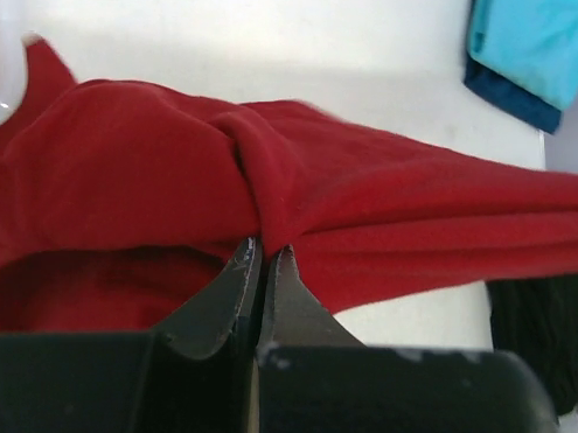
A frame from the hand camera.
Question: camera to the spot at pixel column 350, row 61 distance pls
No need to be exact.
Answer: 52 centimeters

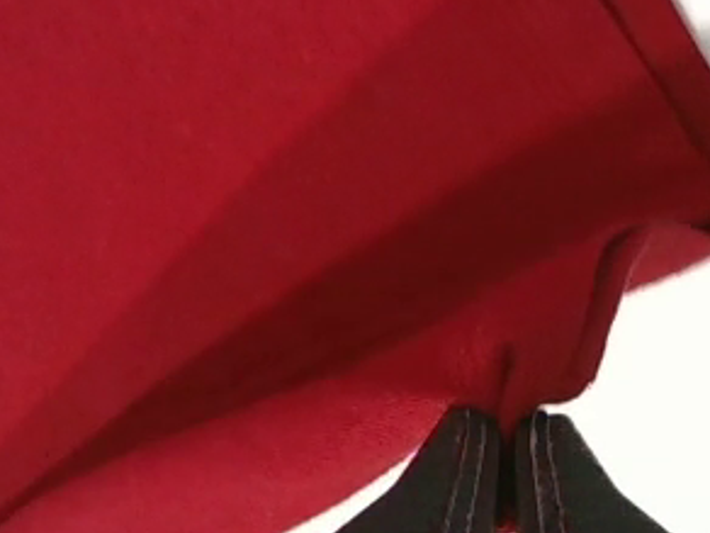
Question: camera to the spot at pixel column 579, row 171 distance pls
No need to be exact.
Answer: 22 centimeters

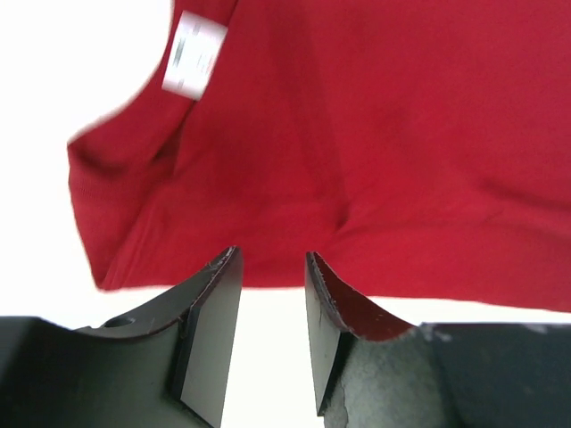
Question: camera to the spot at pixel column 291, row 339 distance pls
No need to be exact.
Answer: 27 centimeters

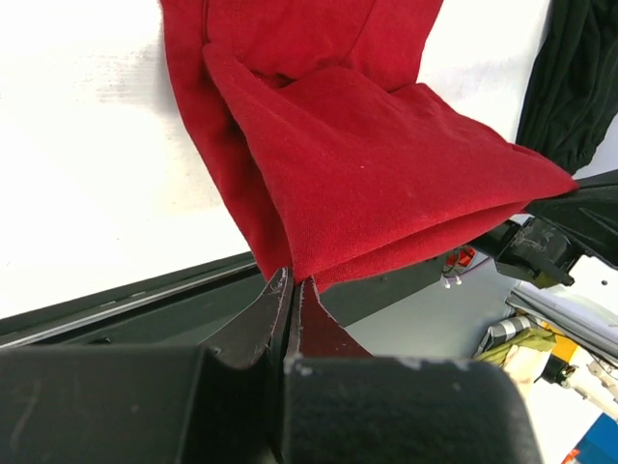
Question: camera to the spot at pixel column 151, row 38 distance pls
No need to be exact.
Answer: 24 centimeters

